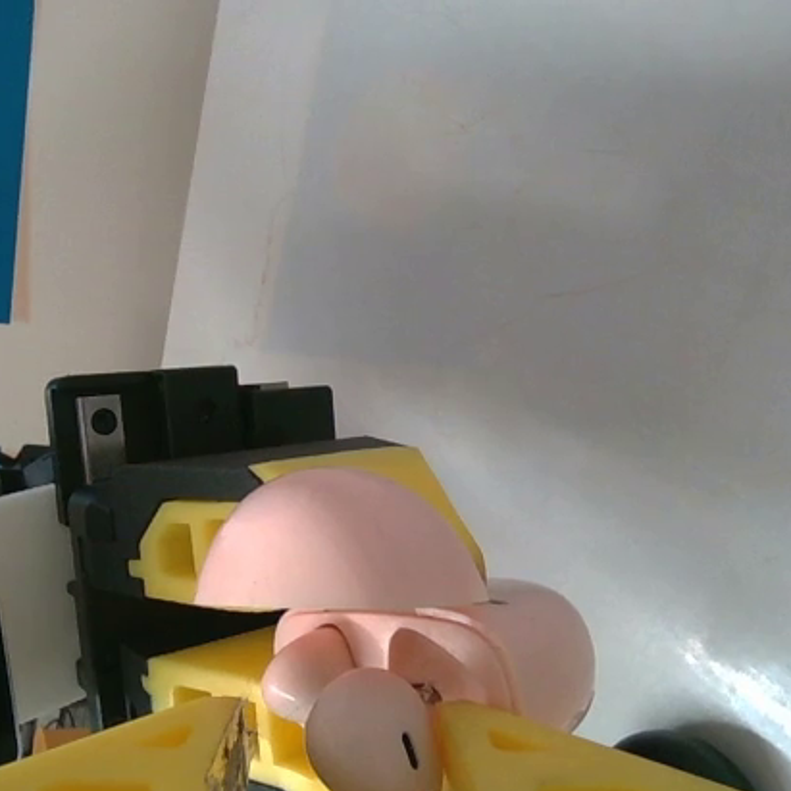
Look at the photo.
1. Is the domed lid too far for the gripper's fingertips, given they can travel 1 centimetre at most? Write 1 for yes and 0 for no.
1
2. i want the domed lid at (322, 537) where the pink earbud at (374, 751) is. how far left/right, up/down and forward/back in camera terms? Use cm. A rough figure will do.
1 centimetre right; 2 centimetres down; 1 centimetre back
